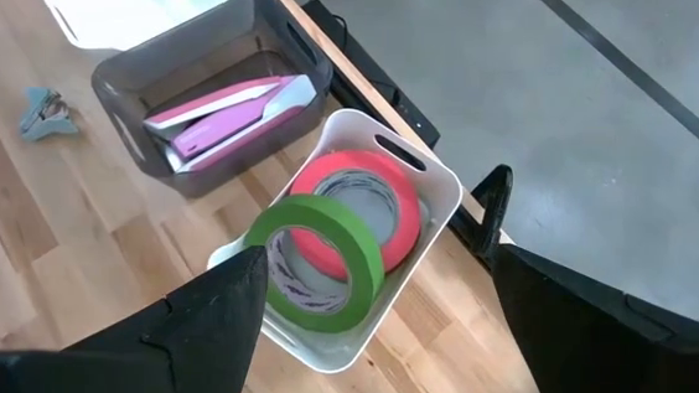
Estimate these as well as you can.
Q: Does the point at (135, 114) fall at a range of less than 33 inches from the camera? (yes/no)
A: Yes.
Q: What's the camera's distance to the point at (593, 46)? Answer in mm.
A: About 1601 millimetres.
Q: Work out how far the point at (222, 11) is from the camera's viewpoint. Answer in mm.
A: About 424 millimetres.
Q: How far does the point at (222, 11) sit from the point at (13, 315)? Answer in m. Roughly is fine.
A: About 0.36 metres.
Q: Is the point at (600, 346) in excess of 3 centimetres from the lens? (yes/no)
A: Yes.
